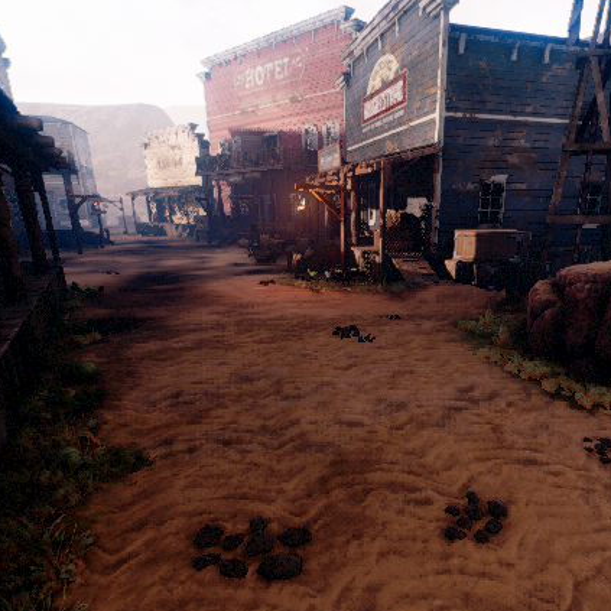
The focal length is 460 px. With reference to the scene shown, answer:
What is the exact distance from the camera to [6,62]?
37206 mm

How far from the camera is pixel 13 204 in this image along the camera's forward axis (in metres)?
29.2

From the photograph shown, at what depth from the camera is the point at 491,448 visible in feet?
15.0

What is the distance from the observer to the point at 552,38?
14754mm

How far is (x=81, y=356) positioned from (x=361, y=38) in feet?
56.1

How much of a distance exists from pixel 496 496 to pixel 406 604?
4.89 feet

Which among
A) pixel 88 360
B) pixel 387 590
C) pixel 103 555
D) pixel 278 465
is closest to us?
pixel 387 590

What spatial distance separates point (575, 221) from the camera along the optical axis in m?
9.65

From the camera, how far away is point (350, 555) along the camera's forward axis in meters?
3.18

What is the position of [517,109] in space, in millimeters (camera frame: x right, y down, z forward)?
(6734, -6098, 14722)

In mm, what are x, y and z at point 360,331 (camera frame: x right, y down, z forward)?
(1165, 567, 9479)

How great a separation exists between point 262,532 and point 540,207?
51.3 feet

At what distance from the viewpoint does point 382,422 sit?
5.31 m

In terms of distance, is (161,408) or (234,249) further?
(234,249)

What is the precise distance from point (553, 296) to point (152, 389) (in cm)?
644

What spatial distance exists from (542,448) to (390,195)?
1522 cm

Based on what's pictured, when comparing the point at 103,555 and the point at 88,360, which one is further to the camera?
the point at 88,360

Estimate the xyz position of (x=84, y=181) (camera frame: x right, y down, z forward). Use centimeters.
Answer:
(-2528, -1393, 6037)

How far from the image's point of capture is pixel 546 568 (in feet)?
9.46

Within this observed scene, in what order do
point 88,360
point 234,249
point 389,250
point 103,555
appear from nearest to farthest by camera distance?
point 103,555, point 88,360, point 389,250, point 234,249

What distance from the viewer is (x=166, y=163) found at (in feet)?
152

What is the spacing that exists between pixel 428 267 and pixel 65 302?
1003 cm
